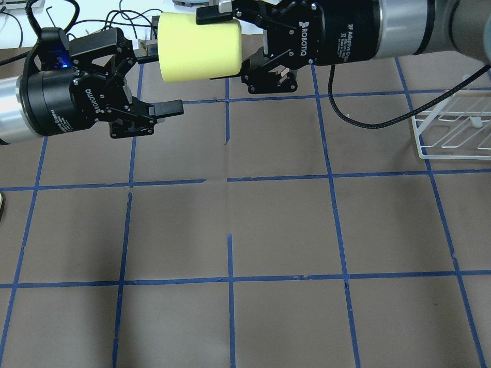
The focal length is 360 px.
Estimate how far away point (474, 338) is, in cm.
71.6
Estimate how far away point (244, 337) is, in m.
0.735
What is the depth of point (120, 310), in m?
0.772
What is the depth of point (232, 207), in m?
0.856
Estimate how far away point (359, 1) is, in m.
0.348
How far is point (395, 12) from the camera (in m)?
0.345
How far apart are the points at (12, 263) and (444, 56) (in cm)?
123.4
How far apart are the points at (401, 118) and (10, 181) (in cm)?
100.7
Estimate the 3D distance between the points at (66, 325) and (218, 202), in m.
0.422
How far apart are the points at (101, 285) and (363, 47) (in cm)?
69.5
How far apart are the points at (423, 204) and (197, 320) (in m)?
0.571
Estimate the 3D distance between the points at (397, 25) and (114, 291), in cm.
71.0
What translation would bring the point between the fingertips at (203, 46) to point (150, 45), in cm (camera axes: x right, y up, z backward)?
-5.7, -0.4, 1.2
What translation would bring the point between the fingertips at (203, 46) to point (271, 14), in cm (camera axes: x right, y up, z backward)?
7.1, 2.0, 3.4
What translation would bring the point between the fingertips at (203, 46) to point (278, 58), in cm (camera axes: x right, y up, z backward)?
8.3, -1.6, 0.7
